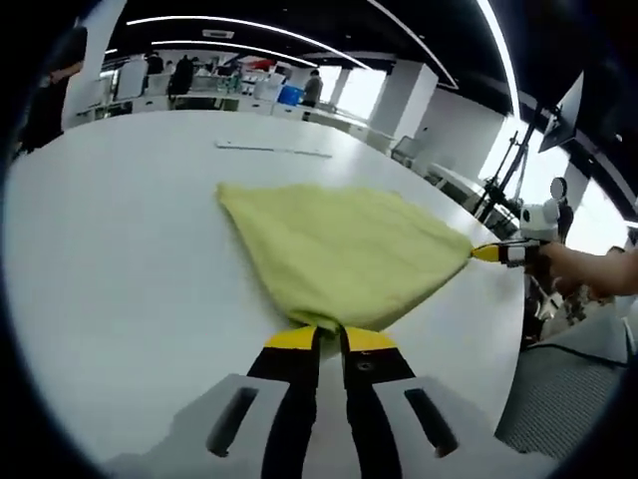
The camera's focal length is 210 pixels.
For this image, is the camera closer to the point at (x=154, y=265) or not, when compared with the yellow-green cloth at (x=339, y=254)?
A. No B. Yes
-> B
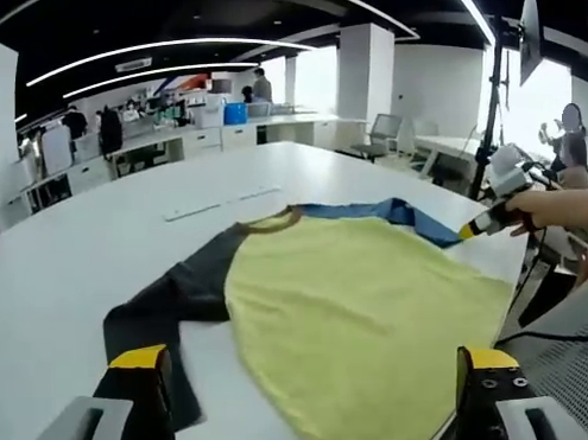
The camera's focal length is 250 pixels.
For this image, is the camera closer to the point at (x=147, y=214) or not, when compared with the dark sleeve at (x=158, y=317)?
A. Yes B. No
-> B
